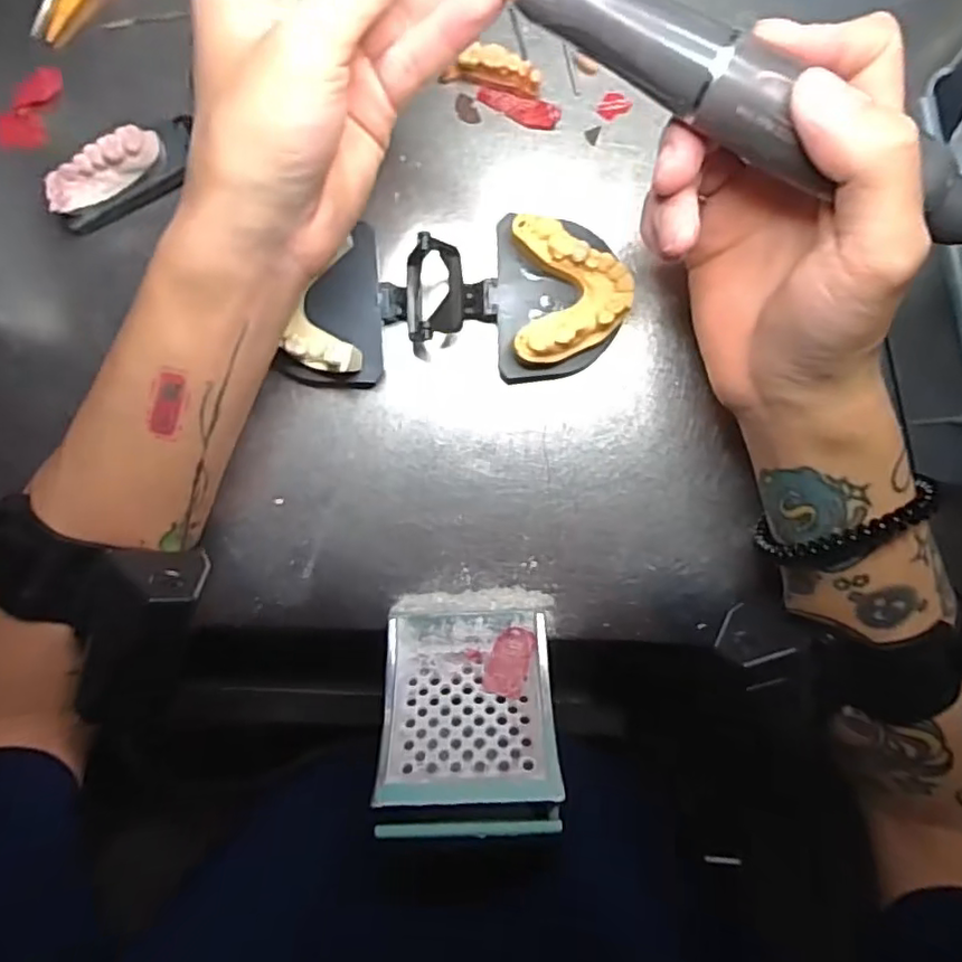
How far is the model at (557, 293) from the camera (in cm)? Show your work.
Edges: (535, 215), (535, 381)
True size: about 7.4 cm
Apparent size = 381 - 215 = 166 px
Focal length: about 660 px
Depth = focal length * true size / apparent size = 660 * 7.4 / 166 = 29.4 cm
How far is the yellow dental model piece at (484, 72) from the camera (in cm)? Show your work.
Edges: (443, 73), (540, 91)
True size: about 4.5 cm
Apparent size = sqrt((540 - 443)^2 + (91 - 73)^2) = 99 px
Depth = focal length * true size / apparent size = 660 * 4.5 / 99 = 30.0 cm
